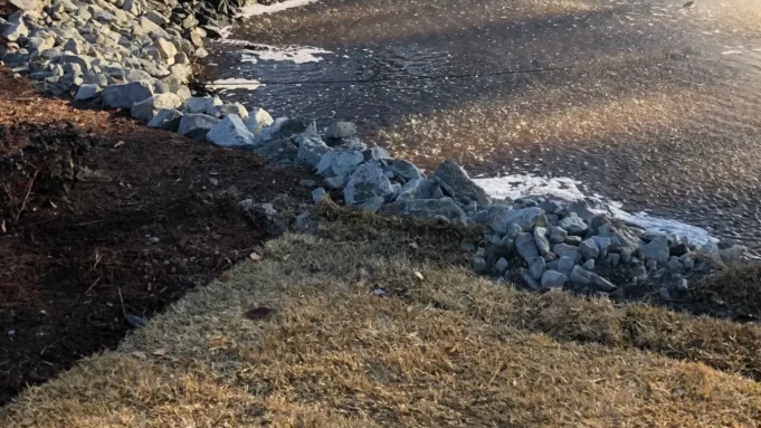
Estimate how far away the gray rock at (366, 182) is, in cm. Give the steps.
Opposite edges: (343, 189), (395, 189)
Actual span: about 28.3 cm
Span in the image = 395 - 343 = 52 px
Focal length: about 930 px
Distance from the camera = focal length * actual span / span in the image = 930 * 28.3 / 52 = 506.1 cm
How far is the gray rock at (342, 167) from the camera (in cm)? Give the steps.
Opposite edges: (358, 150), (329, 184)
Actual span: about 25.3 cm
Span in the image = sqrt((358 - 329)^2 + (184 - 150)^2) = 45 px
Distance from the camera = focal length * actual span / span in the image = 930 * 25.3 / 45 = 522.9 cm
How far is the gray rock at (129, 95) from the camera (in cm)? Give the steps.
Opposite edges: (101, 100), (152, 93)
Actual span: about 36.3 cm
Span in the image = sqrt((152 - 101)^2 + (100 - 93)^2) = 51 px
Distance from the camera = focal length * actual span / span in the image = 930 * 36.3 / 51 = 661.9 cm
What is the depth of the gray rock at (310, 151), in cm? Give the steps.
Opposite edges: (313, 133), (313, 169)
Actual span: about 21.7 cm
Span in the image = 169 - 133 = 36 px
Distance from the camera = focal length * actual span / span in the image = 930 * 21.7 / 36 = 560.6 cm
